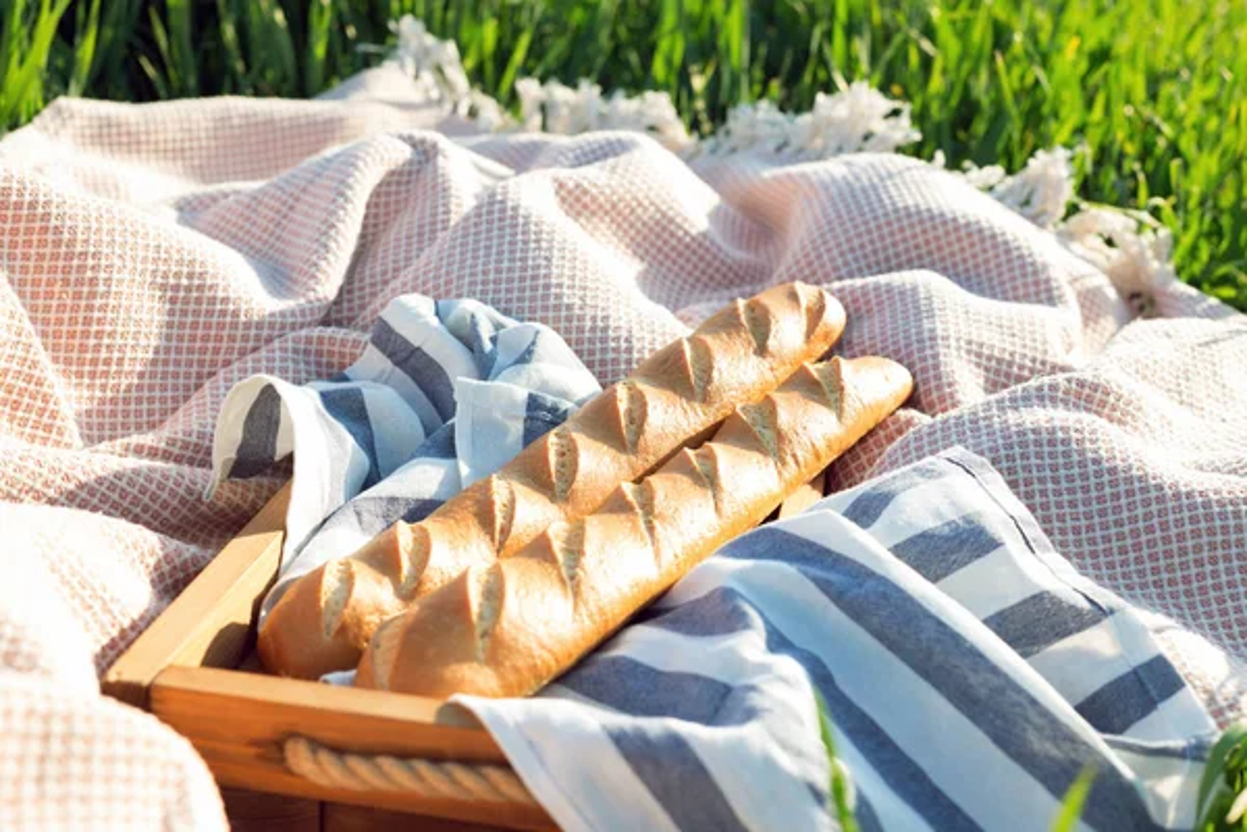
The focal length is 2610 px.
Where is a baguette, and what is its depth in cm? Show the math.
Position in the image: (553, 475)
Opposite edges: (262, 658), (832, 300)
Size in the image = √((832 − 262)² + (658 − 300)²) = 673 px
Physical size ≈ 42.0 cm
Distance from the camera = focal length × physical size ÷ size in the image = 2610 × 42.0 ÷ 673 = 162.9 cm
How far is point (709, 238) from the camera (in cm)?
208.9
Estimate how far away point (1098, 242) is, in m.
2.173
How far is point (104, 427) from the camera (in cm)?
184.0
